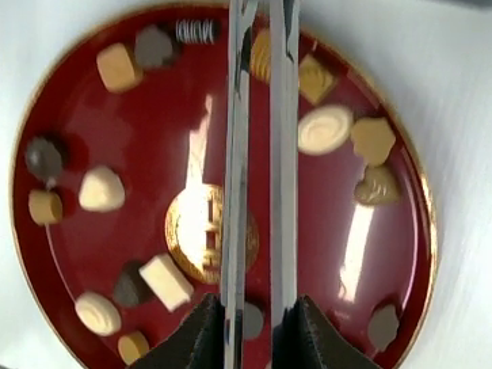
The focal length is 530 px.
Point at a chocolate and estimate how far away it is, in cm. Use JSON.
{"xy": [44, 151], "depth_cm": 37.0}
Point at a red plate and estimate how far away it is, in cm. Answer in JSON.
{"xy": [366, 258], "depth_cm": 34.2}
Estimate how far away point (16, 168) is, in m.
0.378
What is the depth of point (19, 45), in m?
0.376
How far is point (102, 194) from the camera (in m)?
0.372
